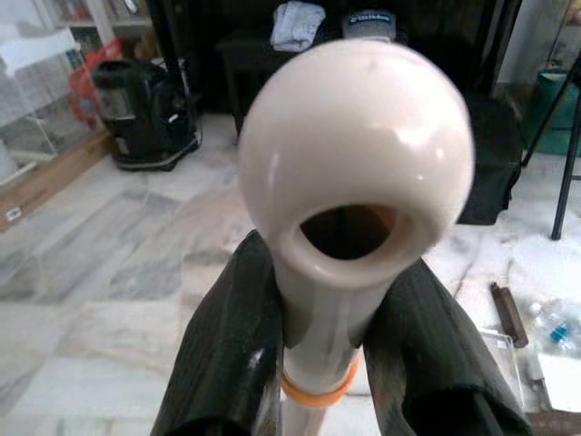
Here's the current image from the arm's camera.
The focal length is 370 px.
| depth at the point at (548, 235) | 108.8 cm |
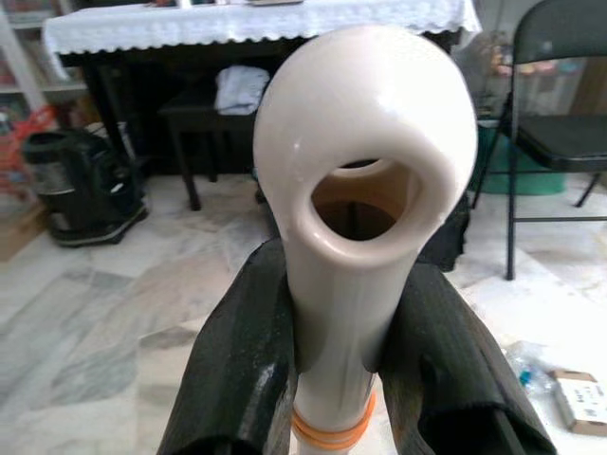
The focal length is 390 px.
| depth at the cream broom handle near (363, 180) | 6.4 cm |
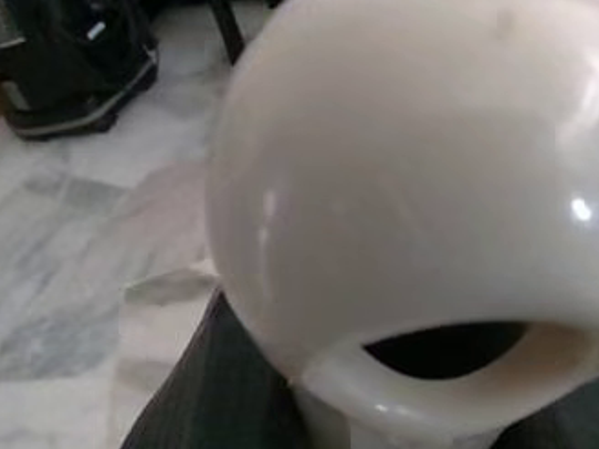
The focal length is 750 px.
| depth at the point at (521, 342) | 5.9 cm |
